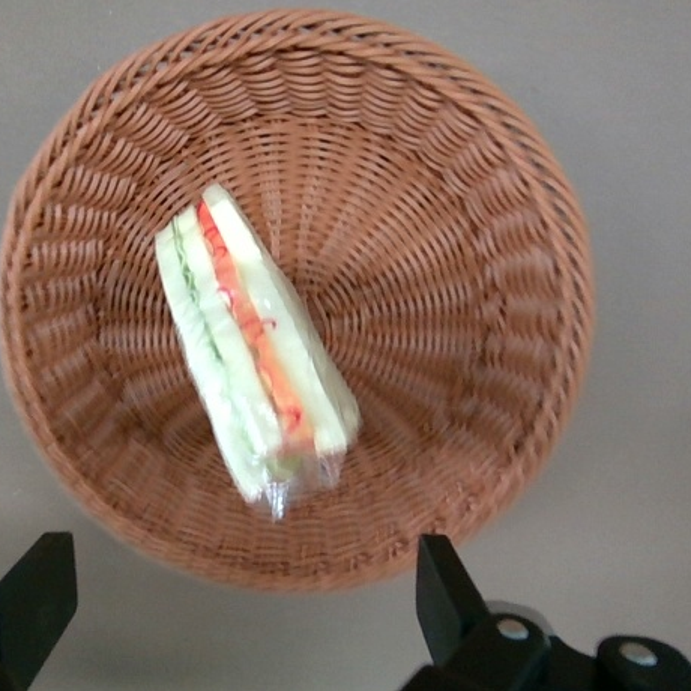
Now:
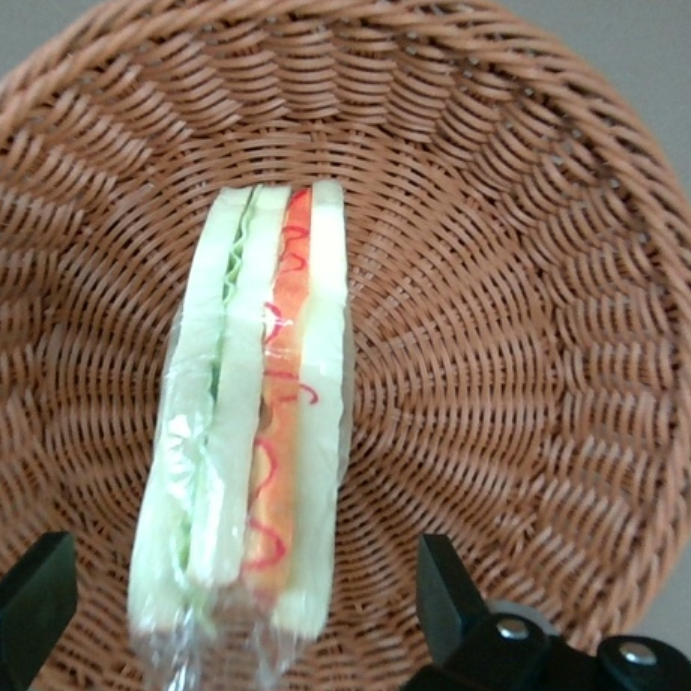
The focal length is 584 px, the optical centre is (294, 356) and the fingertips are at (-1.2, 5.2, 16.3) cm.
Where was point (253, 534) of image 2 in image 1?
[281, 417]
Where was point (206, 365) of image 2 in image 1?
[206, 345]
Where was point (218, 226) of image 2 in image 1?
[166, 260]
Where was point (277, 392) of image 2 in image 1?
[252, 334]
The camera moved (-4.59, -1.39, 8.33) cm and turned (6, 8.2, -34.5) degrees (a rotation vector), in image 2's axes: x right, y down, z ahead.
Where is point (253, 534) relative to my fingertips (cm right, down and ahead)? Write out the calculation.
Match in image 1: (281, 417)
Lens distortion: small
With the camera's turn undone = (281, 417) rotated by (-6, -8.2, 34.5) degrees = (149, 434)
Parallax in x = 149 - 253 = -104 px
Pixels from centre = 149 - 294 = -145 px
Depth = (focal length * move right - pixels from centre * move ahead) / parallax = (584 * (-4.59) - (-145) * 8.33) / (-104) = (-2680.56 - (-1207.85)) / (-104) = -1472.71 / (-104) = 14.2 cm
Right of the camera = (x - centre x) * depth / focal length = (253 - 294) * 14.2 / 584 = -1.0 cm
Down from the camera = (y - centre y) * depth / focal length = (534 - 356) * 14.2 / 584 = 4.3 cm
Offset = (right, down, depth) - fingertips = (-1.0, 4.3, 14.2) - (-1.2, 5.2, 16.3) = (0.2, -0.9, -2.1) cm
Between the fingers? maybe
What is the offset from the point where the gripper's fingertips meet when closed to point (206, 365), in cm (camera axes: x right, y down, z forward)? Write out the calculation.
Match in image 1: (206, 345)
Lens distortion: small
With the camera's turn undone = (206, 345) rotated by (-6, -8.2, 34.5) degrees = (128, 329)
Parallax in x = 128 - 206 = -78 px
Pixels from centre = 128 - 294 = -166 px
Depth = (focal length * move right - pixels from centre * move ahead) / parallax = (584 * (-4.59) - (-166) * 8.33) / (-78) = (-2680.56 - (-1382.78)) / (-78) = -1297.78 / (-78) = 16.6 cm
Right of the camera = (x - centre x) * depth / focal length = (206 - 294) * 16.6 / 584 = -2.5 cm
Down from the camera = (y - centre y) * depth / focal length = (365 - 356) * 16.6 / 584 = 0.3 cm
Offset = (right, down, depth) - fingertips = (-2.5, 0.3, 16.6) - (-1.2, 5.2, 16.3) = (-1.3, -4.9, 0.3) cm
Between the fingers? no
